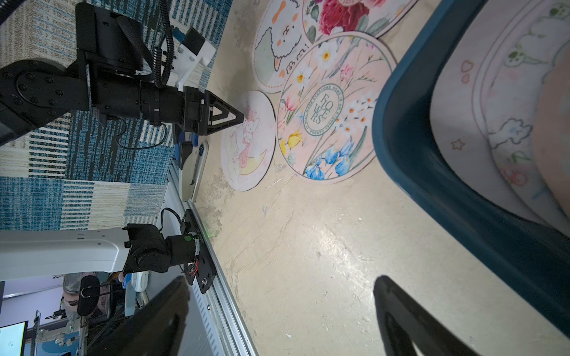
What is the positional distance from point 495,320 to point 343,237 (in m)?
0.127

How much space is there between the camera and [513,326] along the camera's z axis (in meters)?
0.143

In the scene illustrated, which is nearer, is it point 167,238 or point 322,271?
point 322,271

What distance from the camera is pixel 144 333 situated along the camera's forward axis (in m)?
0.066

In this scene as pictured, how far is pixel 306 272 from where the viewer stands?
26.9 cm

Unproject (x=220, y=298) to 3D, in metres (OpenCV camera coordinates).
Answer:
(-0.126, 0.235, 0.414)

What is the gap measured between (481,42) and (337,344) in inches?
11.61

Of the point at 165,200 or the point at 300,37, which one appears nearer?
the point at 300,37

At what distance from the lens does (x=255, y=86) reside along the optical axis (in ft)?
1.253

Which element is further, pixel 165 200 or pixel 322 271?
pixel 165 200

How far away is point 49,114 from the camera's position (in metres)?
0.241

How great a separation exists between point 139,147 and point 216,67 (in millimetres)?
340

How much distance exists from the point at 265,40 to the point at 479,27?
0.316 meters

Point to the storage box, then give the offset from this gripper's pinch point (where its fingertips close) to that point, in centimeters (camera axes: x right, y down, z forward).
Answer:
(410, 147), offset (10.7, -7.3, 7.2)

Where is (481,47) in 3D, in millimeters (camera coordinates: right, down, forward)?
(142, -86, 142)

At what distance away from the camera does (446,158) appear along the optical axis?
0.166 m

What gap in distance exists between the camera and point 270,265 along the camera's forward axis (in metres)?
0.318

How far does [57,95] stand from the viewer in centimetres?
23.8
